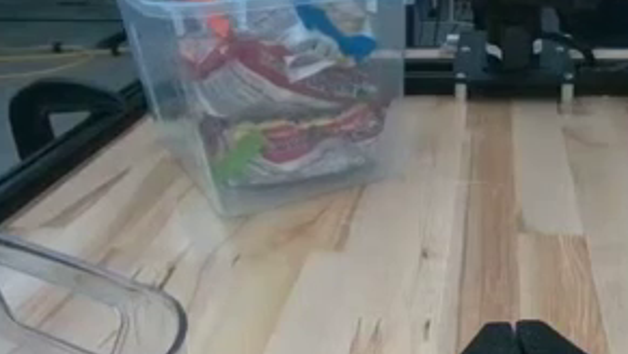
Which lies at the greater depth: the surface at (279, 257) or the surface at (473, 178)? The surface at (473, 178) is the farther one.
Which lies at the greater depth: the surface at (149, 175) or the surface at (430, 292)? The surface at (149, 175) is the farther one.
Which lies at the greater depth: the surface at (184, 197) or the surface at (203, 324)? The surface at (184, 197) is the farther one.
